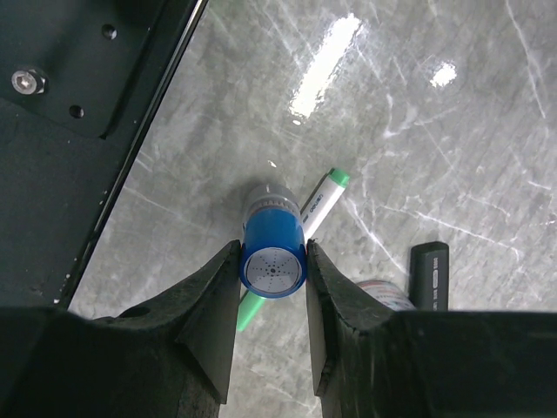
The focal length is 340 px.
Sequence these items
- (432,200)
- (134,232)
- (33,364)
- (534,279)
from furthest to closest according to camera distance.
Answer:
(534,279) > (432,200) > (134,232) > (33,364)

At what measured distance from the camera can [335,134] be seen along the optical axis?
0.20 meters

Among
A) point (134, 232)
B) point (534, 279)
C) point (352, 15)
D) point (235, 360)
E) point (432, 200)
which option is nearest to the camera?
point (235, 360)

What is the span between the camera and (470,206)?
22.8cm

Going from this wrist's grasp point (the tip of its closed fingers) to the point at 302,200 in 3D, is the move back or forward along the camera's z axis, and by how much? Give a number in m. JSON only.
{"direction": "forward", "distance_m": 0.059}

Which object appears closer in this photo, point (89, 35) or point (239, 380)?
point (239, 380)

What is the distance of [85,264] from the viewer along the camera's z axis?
203 millimetres

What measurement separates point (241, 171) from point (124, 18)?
0.297 ft

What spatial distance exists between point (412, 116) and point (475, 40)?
0.05 meters

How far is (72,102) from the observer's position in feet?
0.53

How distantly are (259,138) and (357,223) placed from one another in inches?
3.27

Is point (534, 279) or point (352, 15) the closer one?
point (352, 15)

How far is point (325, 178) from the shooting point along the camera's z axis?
0.20 meters

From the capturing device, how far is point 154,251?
206 millimetres

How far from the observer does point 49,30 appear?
148 mm

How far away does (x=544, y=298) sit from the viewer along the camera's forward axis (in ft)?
0.89

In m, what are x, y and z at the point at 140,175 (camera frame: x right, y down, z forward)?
(-0.080, -0.018, 0.188)

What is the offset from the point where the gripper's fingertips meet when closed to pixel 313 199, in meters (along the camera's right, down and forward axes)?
(0.022, -0.023, 0.056)

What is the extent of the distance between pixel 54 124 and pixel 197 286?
136 millimetres

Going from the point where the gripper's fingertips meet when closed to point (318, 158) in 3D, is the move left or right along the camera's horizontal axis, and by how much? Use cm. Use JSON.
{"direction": "right", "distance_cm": 2.4}

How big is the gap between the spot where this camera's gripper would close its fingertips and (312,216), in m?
0.06

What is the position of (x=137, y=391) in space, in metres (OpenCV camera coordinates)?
(-0.014, 0.017, 0.032)

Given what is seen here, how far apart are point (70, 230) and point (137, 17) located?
0.12 m

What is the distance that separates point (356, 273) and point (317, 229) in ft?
0.15

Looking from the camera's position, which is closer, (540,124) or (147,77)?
(147,77)

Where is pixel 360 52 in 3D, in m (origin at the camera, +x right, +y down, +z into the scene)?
(0.040, -0.082, 0.181)

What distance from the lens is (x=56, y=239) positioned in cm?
19.3
